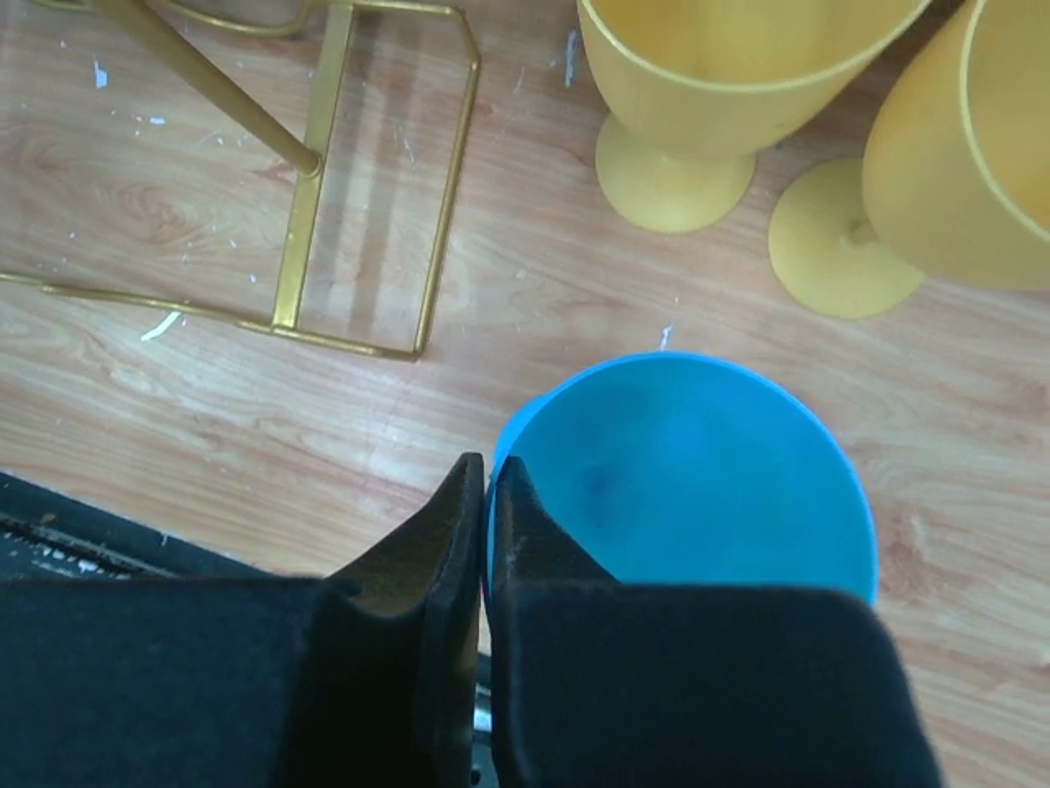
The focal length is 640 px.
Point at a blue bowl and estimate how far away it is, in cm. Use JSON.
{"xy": [686, 471], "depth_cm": 16.8}
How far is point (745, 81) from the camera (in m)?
0.233
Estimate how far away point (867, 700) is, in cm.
3.0
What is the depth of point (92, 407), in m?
0.347
